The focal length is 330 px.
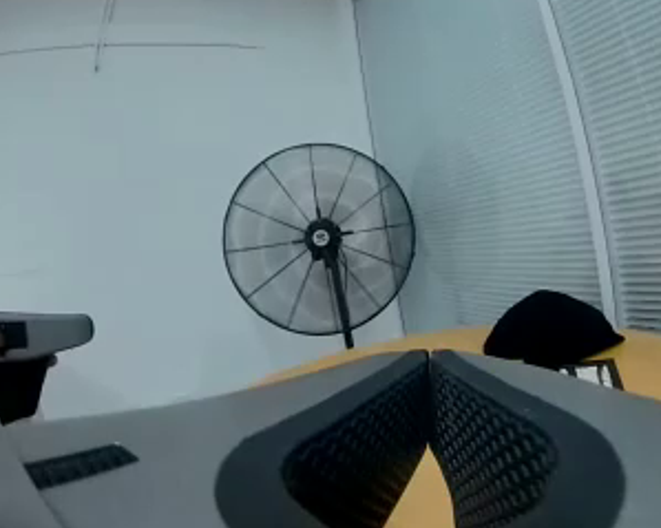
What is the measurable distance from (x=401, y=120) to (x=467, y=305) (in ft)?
2.653

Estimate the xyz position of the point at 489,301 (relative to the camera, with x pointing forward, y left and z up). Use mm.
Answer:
(1047, -517, -144)

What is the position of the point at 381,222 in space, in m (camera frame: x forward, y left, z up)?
(1.325, -0.196, 0.163)

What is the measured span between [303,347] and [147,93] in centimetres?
140.4

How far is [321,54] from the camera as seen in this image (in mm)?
1684

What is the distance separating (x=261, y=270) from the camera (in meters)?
1.377

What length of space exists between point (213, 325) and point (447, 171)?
47.80 inches

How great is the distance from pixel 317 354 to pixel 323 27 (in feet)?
5.868

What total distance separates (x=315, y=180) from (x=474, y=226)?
0.659m

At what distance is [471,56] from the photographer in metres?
0.847

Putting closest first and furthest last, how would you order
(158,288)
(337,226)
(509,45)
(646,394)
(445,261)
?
(646,394), (509,45), (445,261), (337,226), (158,288)

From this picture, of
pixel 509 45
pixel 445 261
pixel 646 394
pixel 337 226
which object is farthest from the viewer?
pixel 337 226

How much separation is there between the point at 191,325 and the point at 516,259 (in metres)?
1.371

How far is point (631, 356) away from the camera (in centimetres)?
44.2

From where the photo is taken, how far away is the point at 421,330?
60.10 inches

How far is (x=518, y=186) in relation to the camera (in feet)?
2.675

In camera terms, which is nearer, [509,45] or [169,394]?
[509,45]

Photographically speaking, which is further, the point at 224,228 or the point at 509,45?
the point at 224,228

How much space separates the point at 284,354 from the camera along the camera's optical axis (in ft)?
5.461

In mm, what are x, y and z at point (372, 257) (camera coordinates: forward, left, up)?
(1346, -163, 24)

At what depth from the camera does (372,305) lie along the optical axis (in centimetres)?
135.3

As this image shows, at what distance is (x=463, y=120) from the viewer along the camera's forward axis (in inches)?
37.86

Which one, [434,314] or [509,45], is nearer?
[509,45]
